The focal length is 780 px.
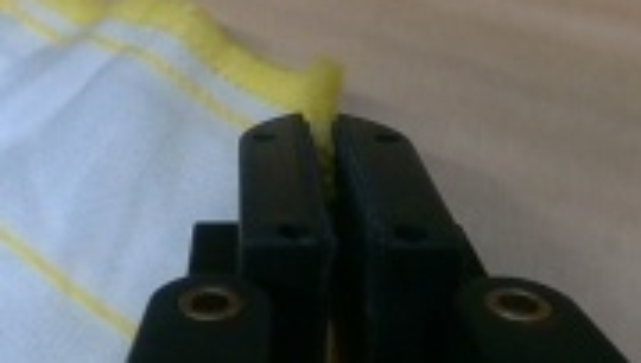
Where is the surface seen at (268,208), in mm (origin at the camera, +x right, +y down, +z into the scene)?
(-6, 3, 82)

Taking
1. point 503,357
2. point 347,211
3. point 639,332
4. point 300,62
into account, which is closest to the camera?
point 503,357

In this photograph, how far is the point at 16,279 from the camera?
0.10m

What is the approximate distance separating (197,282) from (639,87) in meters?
0.09

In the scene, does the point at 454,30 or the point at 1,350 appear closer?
the point at 1,350

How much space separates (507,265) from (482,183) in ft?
0.05

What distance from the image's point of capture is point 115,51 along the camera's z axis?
0.13 metres

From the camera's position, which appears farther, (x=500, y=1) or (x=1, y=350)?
(x=500, y=1)

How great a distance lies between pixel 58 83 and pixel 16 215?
26 mm

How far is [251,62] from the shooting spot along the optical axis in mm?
125

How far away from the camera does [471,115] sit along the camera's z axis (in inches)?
5.20

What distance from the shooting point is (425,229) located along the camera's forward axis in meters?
0.08

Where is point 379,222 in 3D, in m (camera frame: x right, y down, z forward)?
(0.006, 0.004, 0.079)

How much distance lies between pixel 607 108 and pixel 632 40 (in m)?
0.01

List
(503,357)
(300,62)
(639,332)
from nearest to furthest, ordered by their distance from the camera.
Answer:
1. (503,357)
2. (639,332)
3. (300,62)

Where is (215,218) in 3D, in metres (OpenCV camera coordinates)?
(-0.015, 0.005, 0.106)

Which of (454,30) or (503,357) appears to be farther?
(454,30)

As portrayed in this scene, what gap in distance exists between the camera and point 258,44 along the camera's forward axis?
5.52 inches

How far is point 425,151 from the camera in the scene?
5.12 inches

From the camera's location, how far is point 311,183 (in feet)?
0.29

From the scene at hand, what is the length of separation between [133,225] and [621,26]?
0.09 metres

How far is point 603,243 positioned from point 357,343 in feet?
0.18

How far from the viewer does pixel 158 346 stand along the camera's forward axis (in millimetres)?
64
